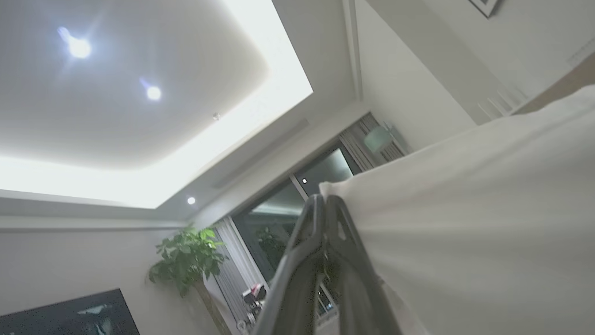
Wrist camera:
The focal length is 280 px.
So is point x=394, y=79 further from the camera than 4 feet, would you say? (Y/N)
Y
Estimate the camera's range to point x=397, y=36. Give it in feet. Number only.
6.3
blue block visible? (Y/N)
N
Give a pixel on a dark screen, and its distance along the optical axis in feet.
x=53, y=334, 6.6 feet
